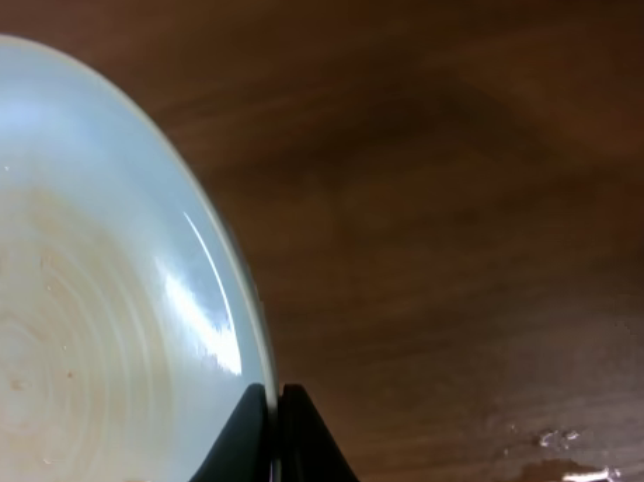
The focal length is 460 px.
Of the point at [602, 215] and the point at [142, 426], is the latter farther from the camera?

no

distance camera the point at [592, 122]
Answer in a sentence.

The point at [592, 122] sits about 27.2 cm away.

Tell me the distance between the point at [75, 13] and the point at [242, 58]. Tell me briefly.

11.5 cm or so.

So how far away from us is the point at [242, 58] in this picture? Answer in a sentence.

It's about 27.5 cm away.

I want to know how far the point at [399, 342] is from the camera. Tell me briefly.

About 27.9 cm.

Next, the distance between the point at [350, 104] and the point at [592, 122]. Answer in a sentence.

They're about 13.7 cm apart.

